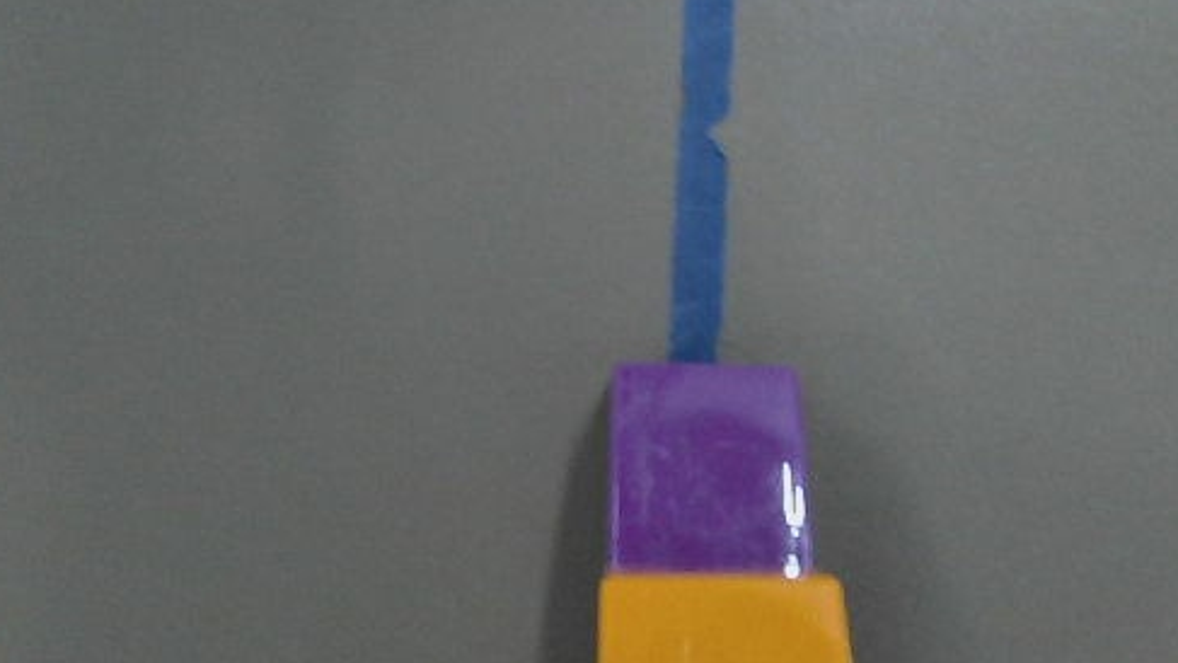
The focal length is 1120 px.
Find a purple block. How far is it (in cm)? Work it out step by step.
Location: (709, 465)
Opposite edges: (613, 467), (807, 471)
Span in pixels = √((807 − 613)² + (471 − 467)²) = 194 px
True span ≈ 3.0 cm
Distance = focal length × true span ÷ span in pixels = 1120 × 3.0 ÷ 194 = 17.3 cm
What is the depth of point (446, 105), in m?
0.21
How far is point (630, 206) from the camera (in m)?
0.21
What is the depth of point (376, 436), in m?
0.20
